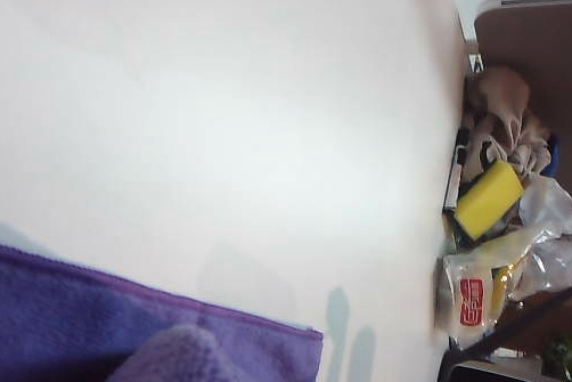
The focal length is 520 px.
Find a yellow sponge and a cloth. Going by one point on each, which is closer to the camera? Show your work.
Yellow sponge: at (487, 200), depth ≈ 74.4 cm
Cloth: at (41, 360), depth ≈ 16.9 cm
Depths: 16.9 < 74.4
Closer: cloth
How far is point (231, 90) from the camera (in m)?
0.25
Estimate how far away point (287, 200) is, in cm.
31.4
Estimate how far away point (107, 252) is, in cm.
19.2
